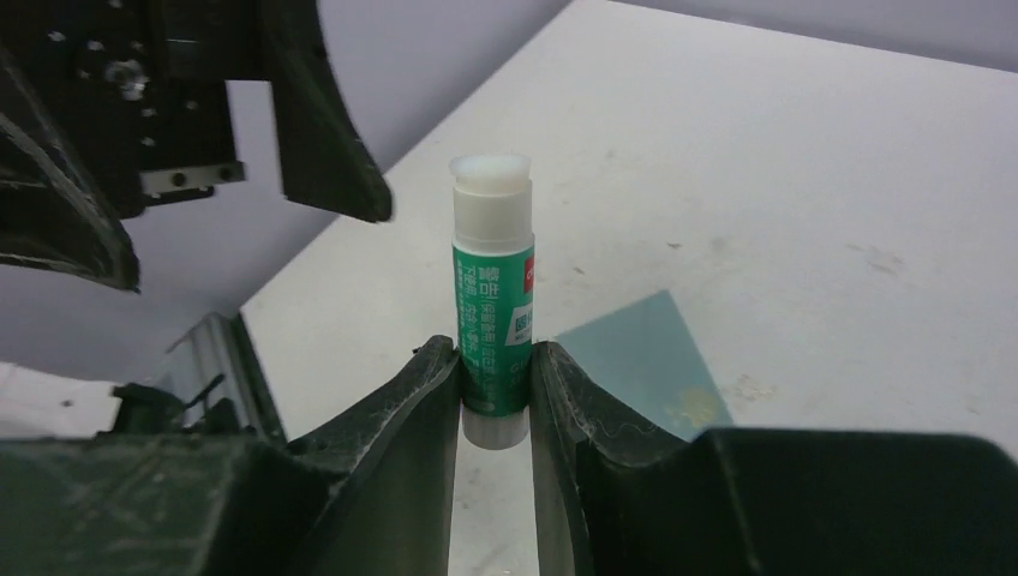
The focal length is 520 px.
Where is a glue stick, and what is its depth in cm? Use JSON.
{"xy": [492, 239], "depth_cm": 11.3}
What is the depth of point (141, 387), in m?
0.50
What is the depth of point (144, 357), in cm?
76.0
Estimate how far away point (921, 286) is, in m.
0.37
